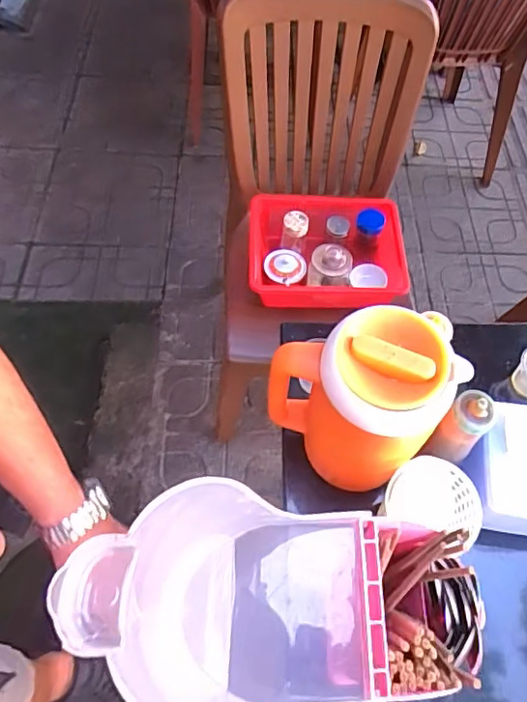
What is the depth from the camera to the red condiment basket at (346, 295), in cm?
110.5
